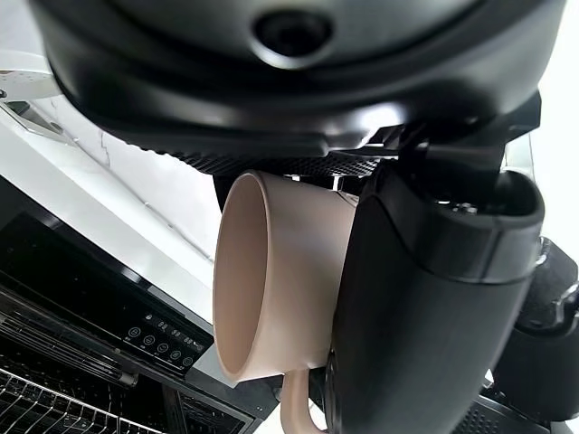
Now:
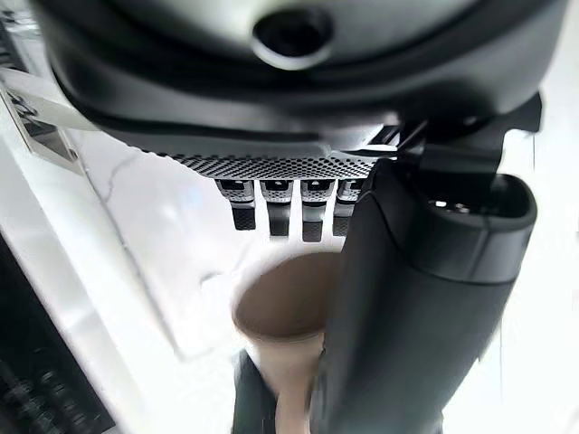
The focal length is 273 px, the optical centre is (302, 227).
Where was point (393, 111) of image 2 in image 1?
on the gripper
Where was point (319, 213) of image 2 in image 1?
hidden
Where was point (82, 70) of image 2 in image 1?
on the gripper
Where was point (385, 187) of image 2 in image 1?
on the gripper
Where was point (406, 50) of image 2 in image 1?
on the gripper
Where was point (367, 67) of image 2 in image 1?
on the gripper
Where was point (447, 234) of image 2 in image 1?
on the gripper
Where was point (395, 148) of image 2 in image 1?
on the gripper
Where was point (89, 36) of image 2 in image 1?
on the gripper
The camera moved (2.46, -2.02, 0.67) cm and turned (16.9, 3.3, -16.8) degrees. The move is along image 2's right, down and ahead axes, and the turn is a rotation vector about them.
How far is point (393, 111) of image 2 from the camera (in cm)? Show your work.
Same point in image 1: it moves with the camera, so can't triangulate
Depth ≈ 5.2 cm
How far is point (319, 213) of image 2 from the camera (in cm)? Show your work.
Same point in image 1: hidden, so can't triangulate
Depth ≈ 17.5 cm
